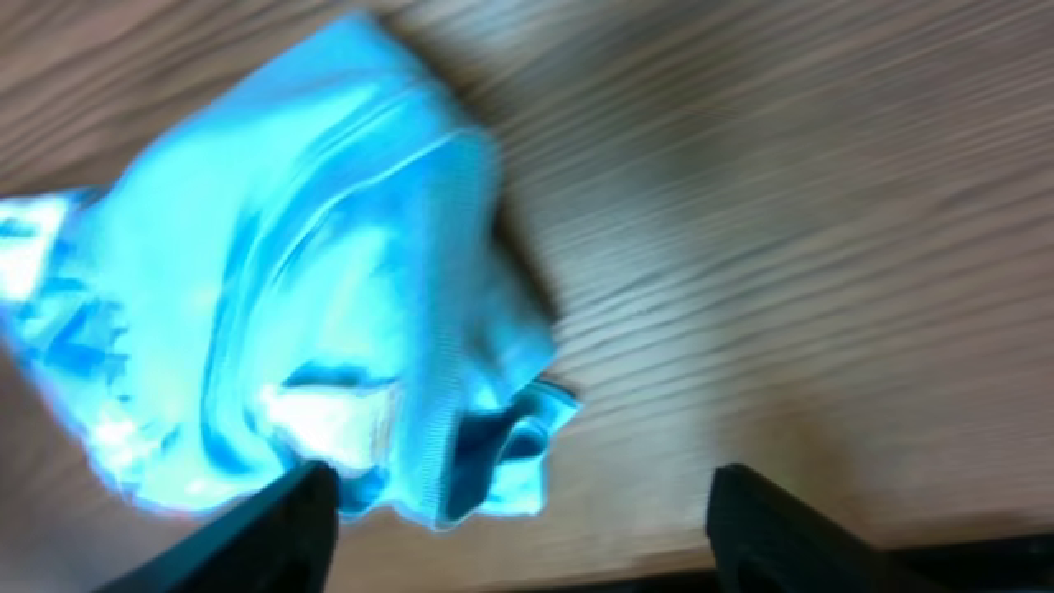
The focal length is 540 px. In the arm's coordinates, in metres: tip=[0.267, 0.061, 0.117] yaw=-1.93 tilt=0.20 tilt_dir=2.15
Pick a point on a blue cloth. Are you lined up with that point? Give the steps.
Blue cloth: at (275, 313)
Spot straight below the gripper: (564, 205)
Offset right in the image ≈ -0.091 m
Offset up in the image ≈ -0.020 m
Image right, in the arm's axes = (cos(yaw), sin(yaw)) = (cos(-1.93), sin(-1.93)) = (-0.352, -0.936)
Image up, in the arm's axes = (-sin(yaw), cos(yaw)) = (0.936, -0.352)
Move = offset right · image right + offset up · image up = -0.091 · (-0.352, -0.936) + (-0.020) · (0.936, -0.352) = (0.013, 0.092) m
New position = tip + move = (0.267, 0.061) + (0.013, 0.092) = (0.280, 0.153) m
Distance to move = √(0.013² + 0.092²) = 0.093 m
Lined up (within 0.02 m)? 0.093 ≥ 0.02, so no
